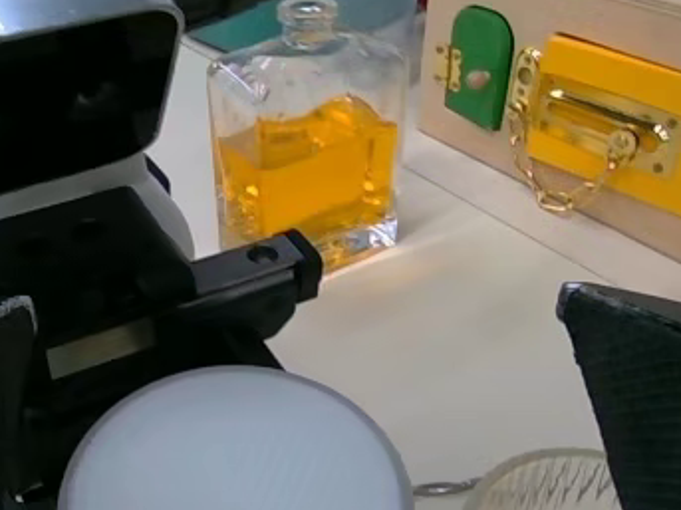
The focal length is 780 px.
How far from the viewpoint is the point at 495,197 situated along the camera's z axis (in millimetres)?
498

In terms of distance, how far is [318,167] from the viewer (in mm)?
398

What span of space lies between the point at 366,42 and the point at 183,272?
28.8 cm

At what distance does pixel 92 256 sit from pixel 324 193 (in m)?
0.28

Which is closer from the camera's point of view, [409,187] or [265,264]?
[265,264]

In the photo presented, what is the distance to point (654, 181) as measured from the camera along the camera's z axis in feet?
1.41

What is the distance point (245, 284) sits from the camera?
0.473 ft

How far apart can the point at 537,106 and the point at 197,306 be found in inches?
14.48

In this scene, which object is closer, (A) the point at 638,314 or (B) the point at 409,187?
(A) the point at 638,314

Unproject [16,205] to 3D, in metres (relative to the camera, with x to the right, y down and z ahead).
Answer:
(-0.060, -0.009, 0.138)

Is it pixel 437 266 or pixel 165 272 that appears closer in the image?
pixel 165 272

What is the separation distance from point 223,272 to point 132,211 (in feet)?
0.07

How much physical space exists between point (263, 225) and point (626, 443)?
1.030 ft

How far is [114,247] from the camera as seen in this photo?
0.445 ft

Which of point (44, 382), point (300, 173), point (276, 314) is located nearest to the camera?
point (44, 382)

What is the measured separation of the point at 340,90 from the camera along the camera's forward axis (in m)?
0.39

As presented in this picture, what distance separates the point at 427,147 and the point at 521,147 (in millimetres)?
81

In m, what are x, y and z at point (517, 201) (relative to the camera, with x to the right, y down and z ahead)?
(0.105, -0.033, 0.494)

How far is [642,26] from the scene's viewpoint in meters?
0.41

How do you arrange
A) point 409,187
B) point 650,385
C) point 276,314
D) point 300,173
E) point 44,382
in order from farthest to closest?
1. point 409,187
2. point 300,173
3. point 276,314
4. point 44,382
5. point 650,385

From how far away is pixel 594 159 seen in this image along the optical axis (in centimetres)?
44.8

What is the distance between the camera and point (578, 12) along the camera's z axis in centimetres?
43.1

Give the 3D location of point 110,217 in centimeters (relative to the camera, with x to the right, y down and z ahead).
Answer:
(-4.3, -0.7, 14.1)
